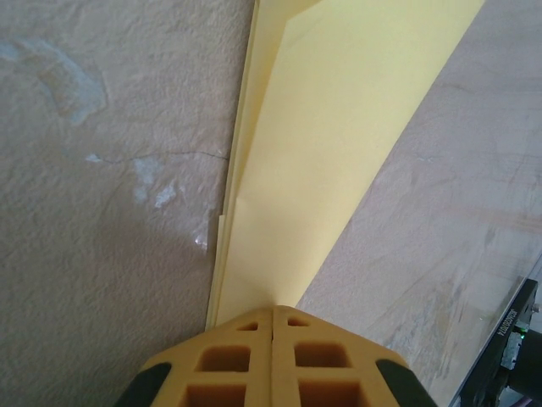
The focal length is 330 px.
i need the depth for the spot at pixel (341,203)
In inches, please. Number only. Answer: 4.2
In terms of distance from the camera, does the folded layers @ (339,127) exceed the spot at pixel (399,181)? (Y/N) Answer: N
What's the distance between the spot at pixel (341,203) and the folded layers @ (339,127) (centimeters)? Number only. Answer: 2.5
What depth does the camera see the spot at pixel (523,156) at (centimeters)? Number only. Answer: 26.1
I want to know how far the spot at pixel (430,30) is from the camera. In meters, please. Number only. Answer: 0.123
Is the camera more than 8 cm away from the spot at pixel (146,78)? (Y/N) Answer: N
